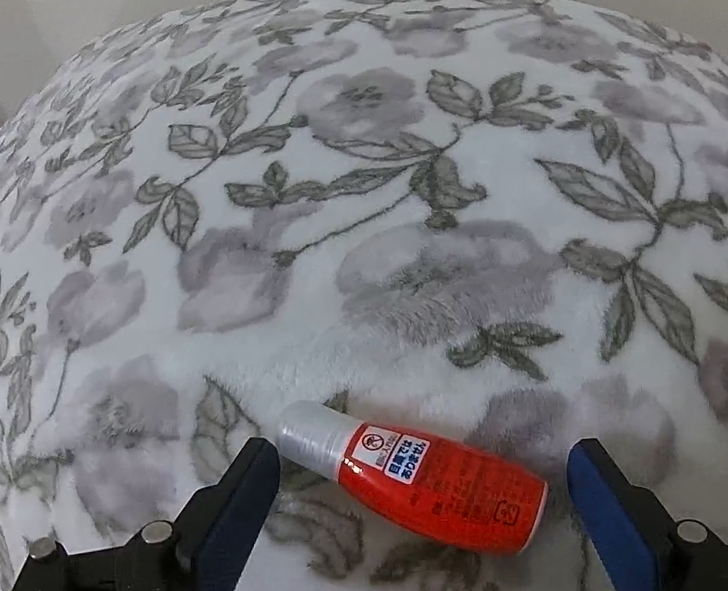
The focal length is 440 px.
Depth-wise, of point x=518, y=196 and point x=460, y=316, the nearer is point x=460, y=316.
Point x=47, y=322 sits 176 mm from the camera.
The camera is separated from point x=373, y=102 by 209 mm.
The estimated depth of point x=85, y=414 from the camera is 145 mm.
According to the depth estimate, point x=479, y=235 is 155 mm from the camera.
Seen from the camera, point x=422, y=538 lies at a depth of 107 mm.
